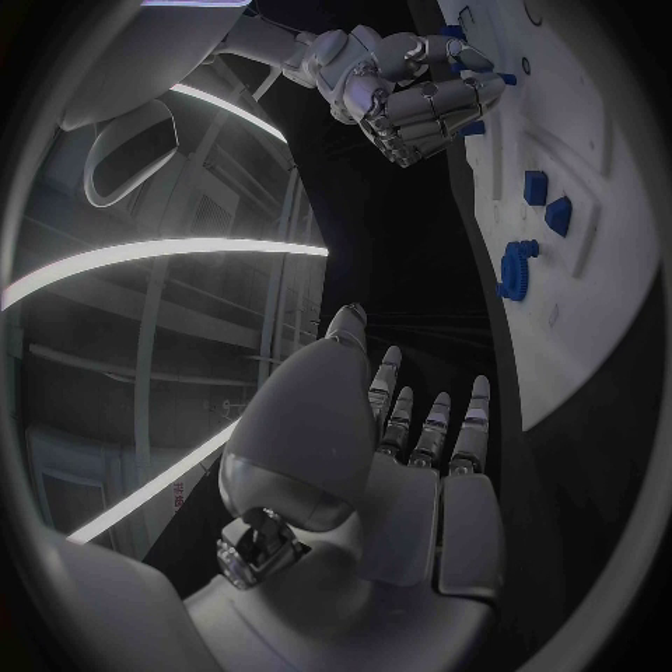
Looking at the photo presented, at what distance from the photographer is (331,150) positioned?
1038 millimetres

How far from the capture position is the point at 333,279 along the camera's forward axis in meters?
1.572

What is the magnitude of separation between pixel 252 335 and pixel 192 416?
1.081m

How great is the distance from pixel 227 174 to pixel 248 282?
1.188m

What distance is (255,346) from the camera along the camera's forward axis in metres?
2.082

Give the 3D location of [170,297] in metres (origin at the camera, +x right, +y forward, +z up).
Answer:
(-1.702, 1.446, 0.324)

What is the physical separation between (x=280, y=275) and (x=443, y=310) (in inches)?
66.35

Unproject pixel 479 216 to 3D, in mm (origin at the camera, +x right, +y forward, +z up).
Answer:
(284, 290, 196)

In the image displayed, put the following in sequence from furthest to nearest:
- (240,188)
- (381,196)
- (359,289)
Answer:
1. (240,188)
2. (359,289)
3. (381,196)

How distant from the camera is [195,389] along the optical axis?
5.775 ft

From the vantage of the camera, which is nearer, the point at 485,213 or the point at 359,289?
the point at 485,213

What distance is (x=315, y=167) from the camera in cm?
116.7

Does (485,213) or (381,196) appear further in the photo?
(381,196)

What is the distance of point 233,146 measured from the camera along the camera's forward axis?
5.830 ft

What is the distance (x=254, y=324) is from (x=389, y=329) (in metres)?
1.681

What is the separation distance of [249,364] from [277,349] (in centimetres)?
44.1

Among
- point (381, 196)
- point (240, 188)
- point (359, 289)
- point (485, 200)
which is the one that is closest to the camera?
point (485, 200)

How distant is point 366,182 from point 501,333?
1.108 metres

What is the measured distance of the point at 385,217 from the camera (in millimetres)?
1076

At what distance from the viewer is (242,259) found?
2.001 metres

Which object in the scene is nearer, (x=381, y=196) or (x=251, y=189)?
(x=381, y=196)

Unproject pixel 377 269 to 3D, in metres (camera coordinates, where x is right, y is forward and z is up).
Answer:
(0.266, 1.263, 0.378)

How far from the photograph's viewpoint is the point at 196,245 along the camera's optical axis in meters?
1.086
